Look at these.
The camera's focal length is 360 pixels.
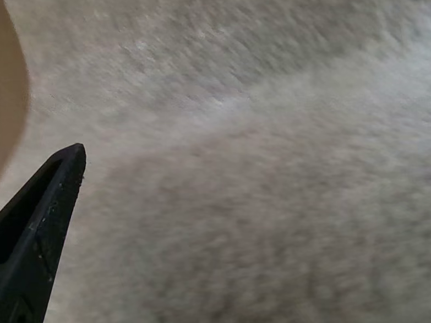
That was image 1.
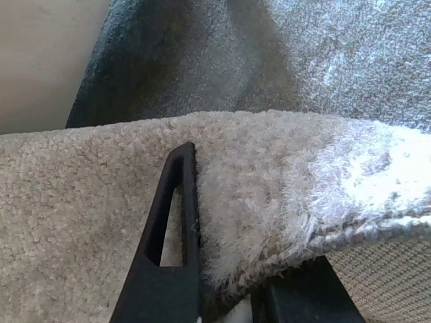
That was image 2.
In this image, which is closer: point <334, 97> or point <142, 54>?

point <334, 97>

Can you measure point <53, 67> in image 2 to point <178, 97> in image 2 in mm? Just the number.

183

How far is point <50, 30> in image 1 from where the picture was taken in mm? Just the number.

231

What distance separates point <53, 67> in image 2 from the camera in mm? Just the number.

251

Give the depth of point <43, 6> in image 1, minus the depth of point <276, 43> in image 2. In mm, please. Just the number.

-112

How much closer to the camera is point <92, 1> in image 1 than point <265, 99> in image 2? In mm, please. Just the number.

137

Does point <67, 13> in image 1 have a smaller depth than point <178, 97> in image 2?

Yes

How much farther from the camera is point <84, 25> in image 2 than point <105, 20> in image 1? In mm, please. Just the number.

33

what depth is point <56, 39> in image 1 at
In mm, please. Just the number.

228

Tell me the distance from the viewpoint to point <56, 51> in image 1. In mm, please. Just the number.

229

